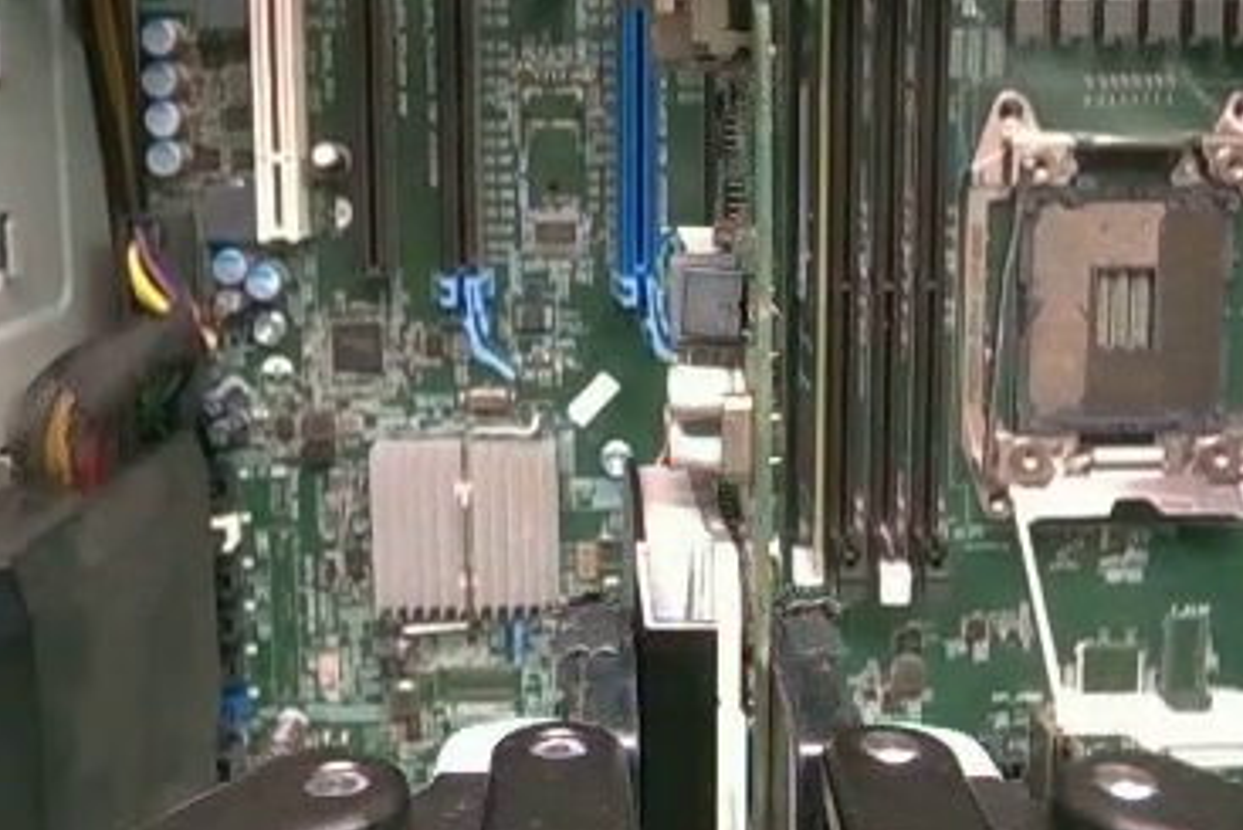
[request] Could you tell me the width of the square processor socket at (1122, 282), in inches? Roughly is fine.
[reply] 2 in
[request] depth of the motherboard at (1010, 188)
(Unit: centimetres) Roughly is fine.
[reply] 31 cm
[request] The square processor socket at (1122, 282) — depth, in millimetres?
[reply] 318 mm
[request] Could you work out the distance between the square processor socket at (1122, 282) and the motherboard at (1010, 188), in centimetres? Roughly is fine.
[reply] 4 cm
